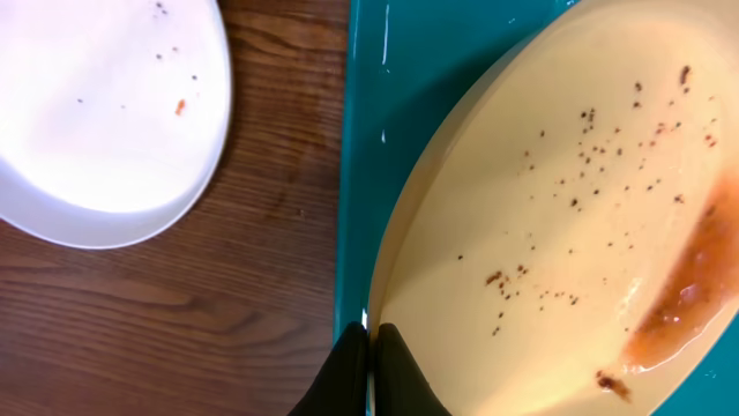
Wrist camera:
What depth does the camera see pixel <457, 96> at? [cm]
17.2 centimeters.
what depth is the tray at pixel <398, 69> at
[cm]
17.3 centimeters.
Which one is closer up, pixel <476, 321> or pixel <107, 136>?
Pixel <476, 321>.
